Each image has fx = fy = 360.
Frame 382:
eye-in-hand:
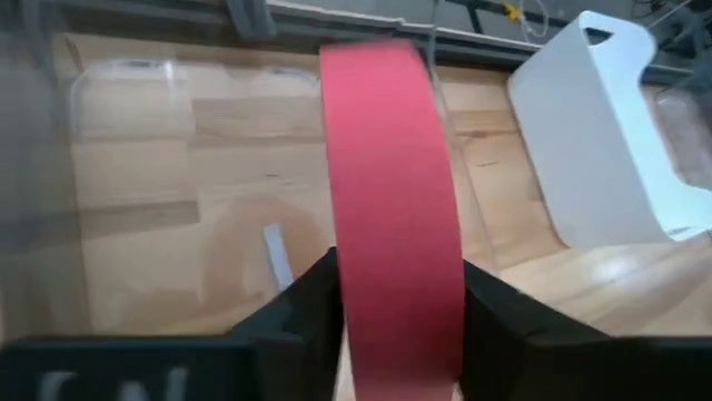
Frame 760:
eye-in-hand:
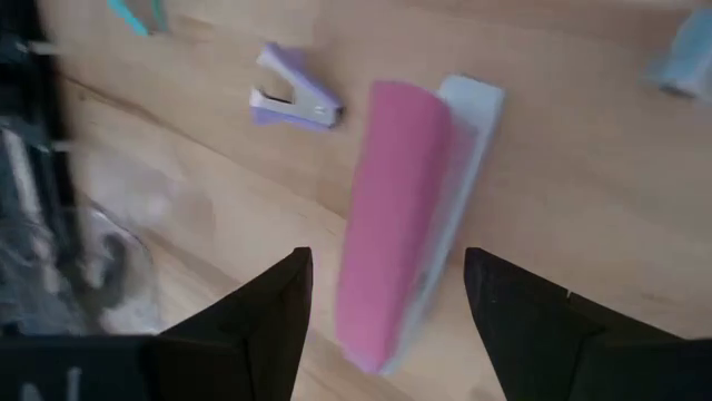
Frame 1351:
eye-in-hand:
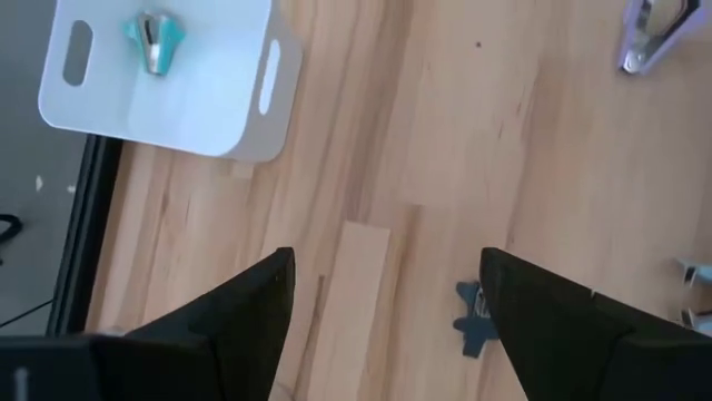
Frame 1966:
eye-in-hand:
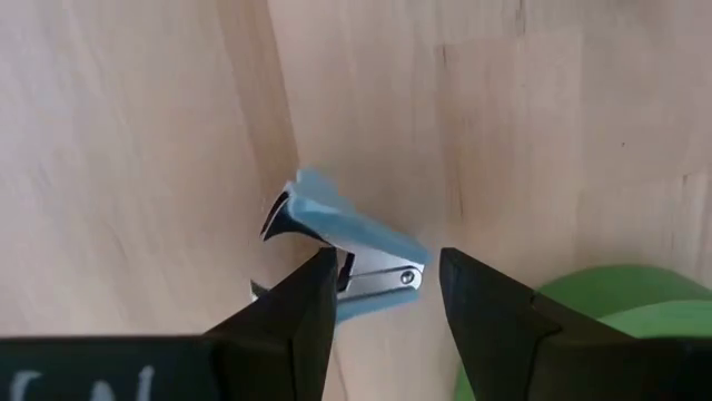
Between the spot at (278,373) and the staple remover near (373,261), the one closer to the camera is the spot at (278,373).
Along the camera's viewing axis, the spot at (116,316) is thirteen centimetres out.
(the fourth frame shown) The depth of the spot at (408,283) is twelve centimetres.
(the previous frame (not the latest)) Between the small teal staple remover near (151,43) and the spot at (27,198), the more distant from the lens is the spot at (27,198).
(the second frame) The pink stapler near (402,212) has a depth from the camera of thirteen centimetres.
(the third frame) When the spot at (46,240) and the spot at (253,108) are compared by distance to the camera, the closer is the spot at (253,108).
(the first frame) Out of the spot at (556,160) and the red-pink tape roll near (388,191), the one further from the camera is the spot at (556,160).
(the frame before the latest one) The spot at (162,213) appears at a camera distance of thirty-six centimetres.
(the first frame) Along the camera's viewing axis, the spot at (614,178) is twenty-seven centimetres out.
